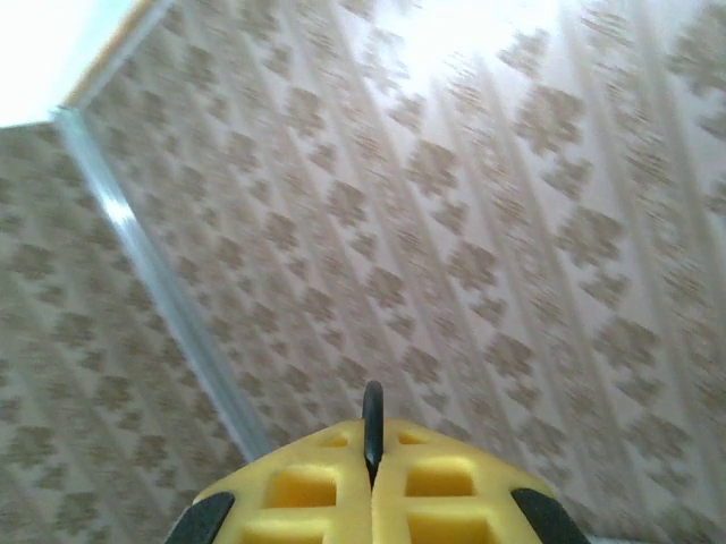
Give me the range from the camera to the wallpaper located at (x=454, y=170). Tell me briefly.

The wallpaper located at (x=454, y=170) sits about 526 millimetres away.

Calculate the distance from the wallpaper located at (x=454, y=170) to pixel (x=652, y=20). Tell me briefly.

The distance is about 227 millimetres.

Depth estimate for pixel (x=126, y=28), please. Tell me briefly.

684 millimetres or so.

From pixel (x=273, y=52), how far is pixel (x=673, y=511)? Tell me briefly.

Roughly 788 millimetres.

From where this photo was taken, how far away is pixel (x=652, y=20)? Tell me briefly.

Around 380 millimetres.

